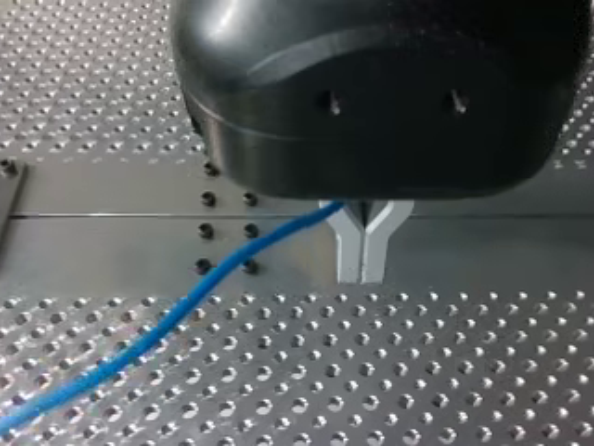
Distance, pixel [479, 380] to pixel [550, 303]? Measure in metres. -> Roughly 0.080m
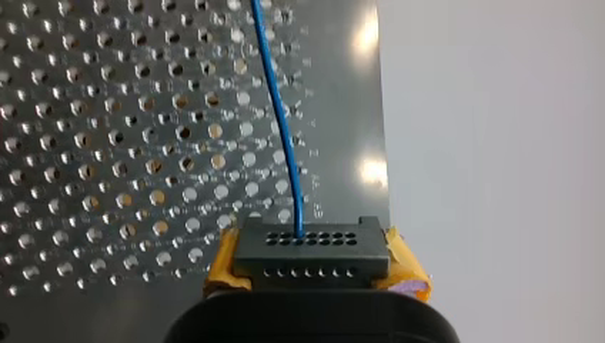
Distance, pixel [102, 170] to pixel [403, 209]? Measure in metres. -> Roughly 0.201m
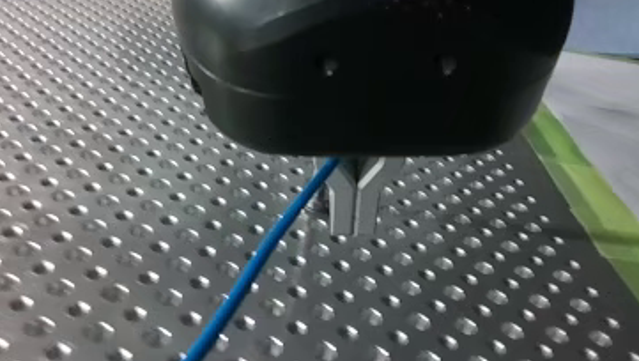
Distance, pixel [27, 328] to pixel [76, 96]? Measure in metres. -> Roughly 0.199m
